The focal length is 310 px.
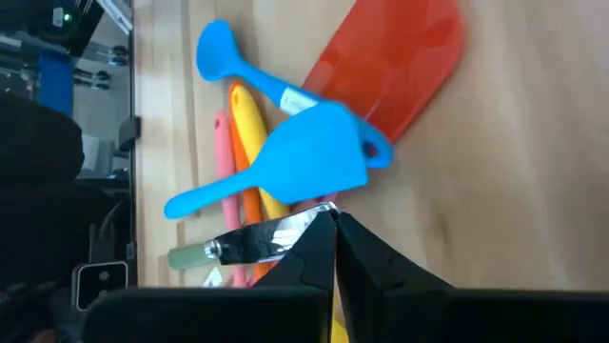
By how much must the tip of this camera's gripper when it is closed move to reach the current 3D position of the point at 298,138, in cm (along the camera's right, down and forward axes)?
(-1.4, -3.4, 3.1)

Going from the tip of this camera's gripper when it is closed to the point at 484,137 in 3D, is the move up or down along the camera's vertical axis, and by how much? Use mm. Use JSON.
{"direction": "up", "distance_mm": 32}

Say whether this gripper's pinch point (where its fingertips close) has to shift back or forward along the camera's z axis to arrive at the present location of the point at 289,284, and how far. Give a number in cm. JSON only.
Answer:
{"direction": "back", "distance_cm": 5.0}

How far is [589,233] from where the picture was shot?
3.64 inches

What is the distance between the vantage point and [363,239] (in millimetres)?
79

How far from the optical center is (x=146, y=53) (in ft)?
1.18

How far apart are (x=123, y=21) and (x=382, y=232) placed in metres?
0.44

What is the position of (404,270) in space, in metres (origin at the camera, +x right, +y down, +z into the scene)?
(0.021, 0.020, 0.064)

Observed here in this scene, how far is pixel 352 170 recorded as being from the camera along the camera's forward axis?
0.398 feet

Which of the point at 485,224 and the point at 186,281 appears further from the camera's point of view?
the point at 186,281

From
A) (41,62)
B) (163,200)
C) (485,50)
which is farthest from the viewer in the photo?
(41,62)

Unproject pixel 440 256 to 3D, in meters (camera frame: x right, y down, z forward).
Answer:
(0.053, 0.033, 0.121)

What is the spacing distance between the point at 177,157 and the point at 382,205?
211 mm

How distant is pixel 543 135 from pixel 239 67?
0.538ft

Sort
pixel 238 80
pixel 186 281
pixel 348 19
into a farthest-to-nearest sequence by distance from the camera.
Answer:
1. pixel 186 281
2. pixel 238 80
3. pixel 348 19

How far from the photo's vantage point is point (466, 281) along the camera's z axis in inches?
4.50

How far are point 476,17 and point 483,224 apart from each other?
7.9cm

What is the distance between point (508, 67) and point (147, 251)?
1.091 feet

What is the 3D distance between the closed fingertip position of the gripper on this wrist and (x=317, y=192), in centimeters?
2.7

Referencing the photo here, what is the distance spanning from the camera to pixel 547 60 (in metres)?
0.10

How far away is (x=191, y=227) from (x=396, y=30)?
21.2cm

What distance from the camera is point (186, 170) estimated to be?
0.884 ft

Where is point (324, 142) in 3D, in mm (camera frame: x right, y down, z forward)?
(8, -13, 130)

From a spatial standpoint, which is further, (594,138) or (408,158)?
(408,158)

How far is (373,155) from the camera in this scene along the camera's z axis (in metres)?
0.12

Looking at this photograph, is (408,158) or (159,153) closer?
(408,158)

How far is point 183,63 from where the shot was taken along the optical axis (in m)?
0.29
